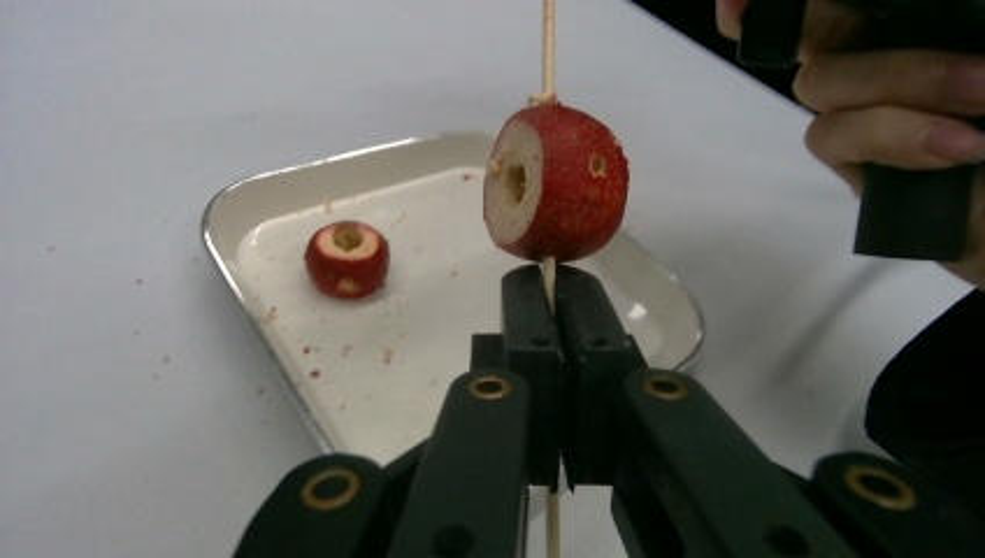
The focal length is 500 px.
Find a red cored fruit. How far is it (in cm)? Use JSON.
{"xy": [347, 254], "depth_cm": 17.4}
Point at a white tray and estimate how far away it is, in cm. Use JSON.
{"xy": [370, 354], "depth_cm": 16.9}
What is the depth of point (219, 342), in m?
0.163
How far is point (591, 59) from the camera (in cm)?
40.6
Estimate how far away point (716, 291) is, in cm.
24.2
